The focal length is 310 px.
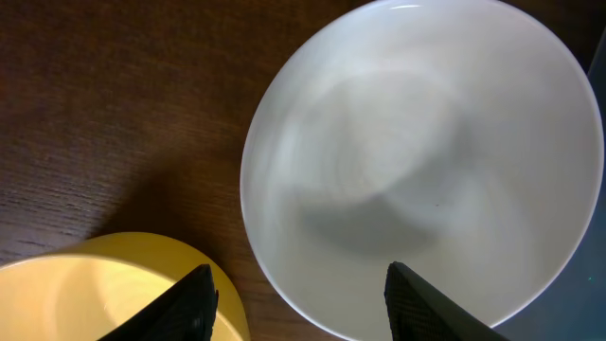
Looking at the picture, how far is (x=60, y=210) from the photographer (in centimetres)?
14.3

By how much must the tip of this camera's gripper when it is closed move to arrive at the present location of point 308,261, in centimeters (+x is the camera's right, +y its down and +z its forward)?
(0.3, 0.8, 4.8)

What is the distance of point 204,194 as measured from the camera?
0.14 m

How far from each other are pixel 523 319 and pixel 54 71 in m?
0.26

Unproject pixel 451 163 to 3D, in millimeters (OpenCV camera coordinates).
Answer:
(71, -4, 148)

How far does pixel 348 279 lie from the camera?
0.15 meters

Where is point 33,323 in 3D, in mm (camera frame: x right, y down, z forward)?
(-125, 70, 141)

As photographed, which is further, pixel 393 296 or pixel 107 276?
pixel 107 276

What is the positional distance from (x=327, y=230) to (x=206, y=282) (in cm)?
7.5

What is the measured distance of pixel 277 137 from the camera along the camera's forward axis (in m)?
0.14

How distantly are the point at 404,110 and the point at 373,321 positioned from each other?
0.302 feet

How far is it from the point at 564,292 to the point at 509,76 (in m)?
0.13

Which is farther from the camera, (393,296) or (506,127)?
(506,127)

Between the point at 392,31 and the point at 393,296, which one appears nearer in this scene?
the point at 393,296

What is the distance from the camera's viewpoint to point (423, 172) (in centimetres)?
14.8

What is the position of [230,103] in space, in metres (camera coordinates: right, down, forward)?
(-0.033, -0.030, 0.137)

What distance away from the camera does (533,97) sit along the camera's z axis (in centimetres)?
11.7

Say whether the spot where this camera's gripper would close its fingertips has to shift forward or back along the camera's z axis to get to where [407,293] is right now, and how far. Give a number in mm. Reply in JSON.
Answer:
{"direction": "back", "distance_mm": 18}

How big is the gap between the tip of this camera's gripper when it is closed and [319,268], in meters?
0.05

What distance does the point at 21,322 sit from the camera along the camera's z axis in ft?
0.44

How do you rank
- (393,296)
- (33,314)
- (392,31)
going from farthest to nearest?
(33,314), (392,31), (393,296)

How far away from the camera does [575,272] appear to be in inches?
6.38

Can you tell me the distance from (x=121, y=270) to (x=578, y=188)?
0.20 meters

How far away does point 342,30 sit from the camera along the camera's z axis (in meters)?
0.11

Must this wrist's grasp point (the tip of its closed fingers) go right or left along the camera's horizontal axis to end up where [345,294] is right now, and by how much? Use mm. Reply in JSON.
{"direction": "right", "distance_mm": 19}

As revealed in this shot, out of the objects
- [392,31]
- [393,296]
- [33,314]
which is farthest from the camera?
[33,314]

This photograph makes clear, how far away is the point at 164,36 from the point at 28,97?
0.215ft
